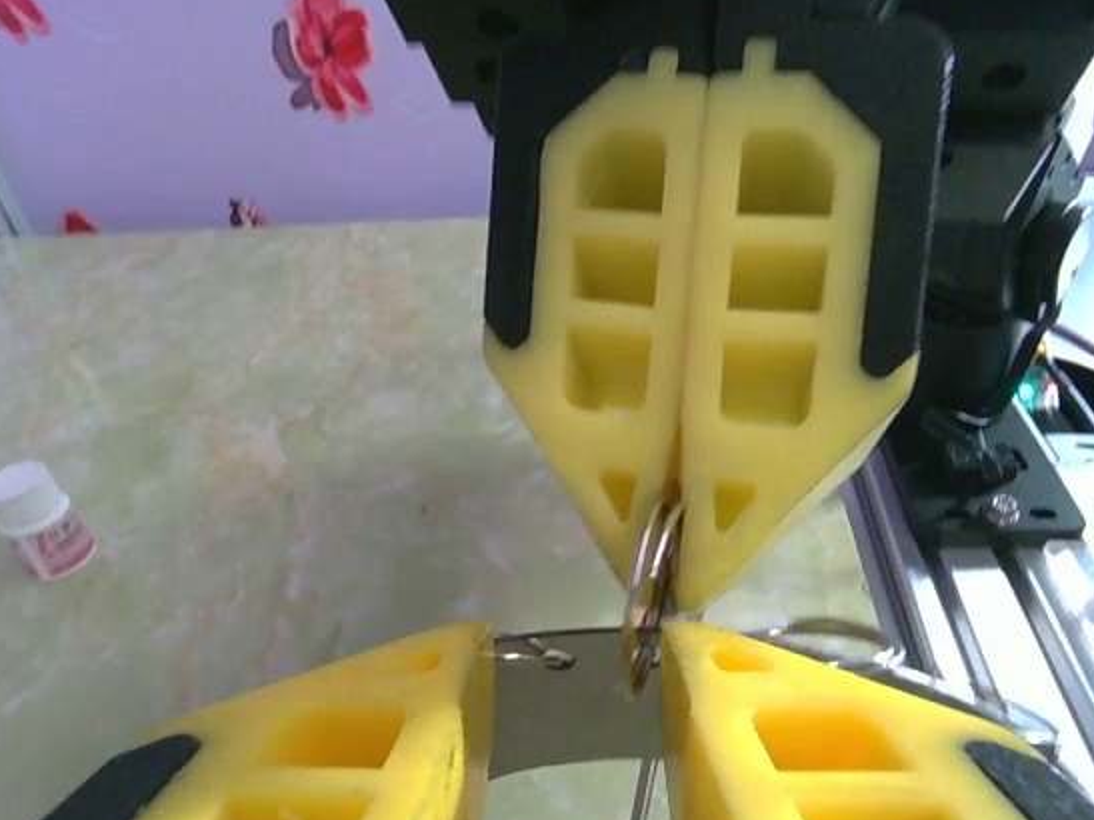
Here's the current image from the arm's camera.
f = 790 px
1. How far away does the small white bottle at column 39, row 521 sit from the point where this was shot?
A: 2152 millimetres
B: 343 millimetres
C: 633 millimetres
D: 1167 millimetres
B
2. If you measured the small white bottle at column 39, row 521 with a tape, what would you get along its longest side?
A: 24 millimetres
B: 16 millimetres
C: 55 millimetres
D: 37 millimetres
C
